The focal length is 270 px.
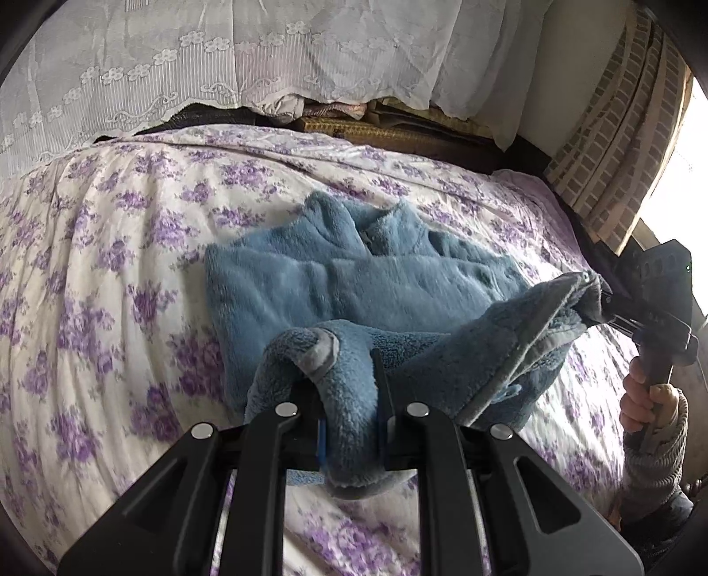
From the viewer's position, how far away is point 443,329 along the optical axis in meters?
0.228

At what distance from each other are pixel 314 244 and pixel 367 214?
91 millimetres

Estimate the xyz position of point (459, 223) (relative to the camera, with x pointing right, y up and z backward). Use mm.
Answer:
(184, 114, -422)

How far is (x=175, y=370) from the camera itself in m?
0.168

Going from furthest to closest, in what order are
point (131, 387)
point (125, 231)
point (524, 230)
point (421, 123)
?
point (421, 123) → point (524, 230) → point (125, 231) → point (131, 387)

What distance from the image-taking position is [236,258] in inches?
8.64

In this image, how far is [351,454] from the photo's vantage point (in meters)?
0.077

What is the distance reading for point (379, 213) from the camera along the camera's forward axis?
0.341 meters

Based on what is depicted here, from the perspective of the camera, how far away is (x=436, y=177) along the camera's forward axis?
450mm

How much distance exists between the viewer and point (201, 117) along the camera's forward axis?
1.434 ft

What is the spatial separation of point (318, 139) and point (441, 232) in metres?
0.279

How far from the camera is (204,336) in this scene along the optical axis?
19.7cm

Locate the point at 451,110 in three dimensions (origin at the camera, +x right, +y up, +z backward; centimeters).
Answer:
(27.3, 48.5, -58.1)

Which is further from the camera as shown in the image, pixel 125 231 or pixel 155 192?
pixel 155 192

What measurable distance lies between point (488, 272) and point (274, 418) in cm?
31.4

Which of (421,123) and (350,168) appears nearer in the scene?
(350,168)

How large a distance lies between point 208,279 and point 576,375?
46.8 cm

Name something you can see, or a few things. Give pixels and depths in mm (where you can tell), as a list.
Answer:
- curtain (221,58)
- garment (354,288): 240 mm
- floral bed (111,266)
